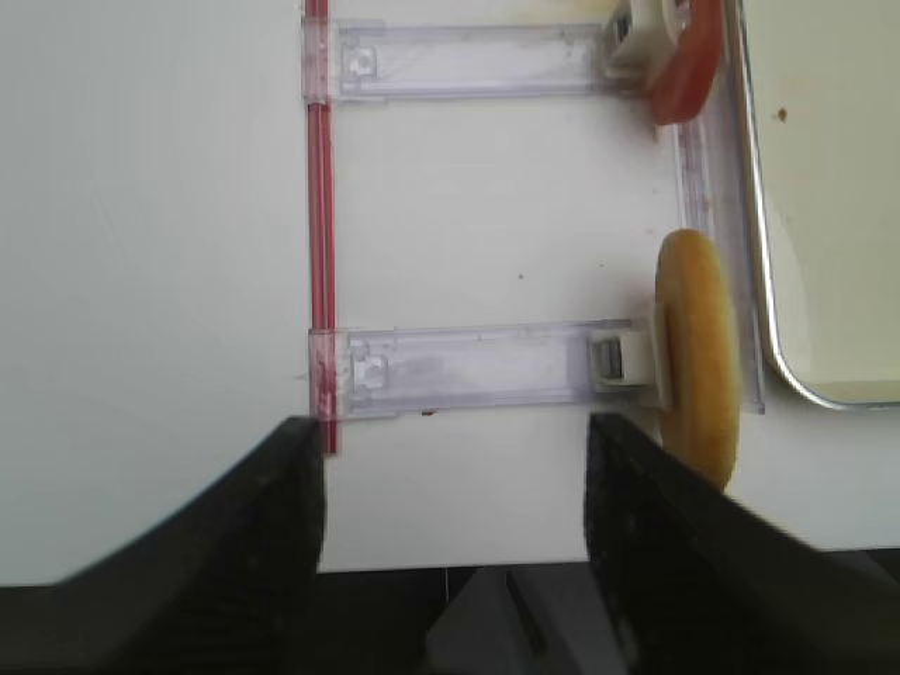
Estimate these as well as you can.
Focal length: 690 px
Test item: indicate whether the tomato slice is located left or right of the gripper.
right

In the direction the gripper is pointing, how far off is the tomato slice? Give it in millimetres.
181 mm

Identify whether the end effector should move up or down in the wrist image to point at the tomato slice.
up

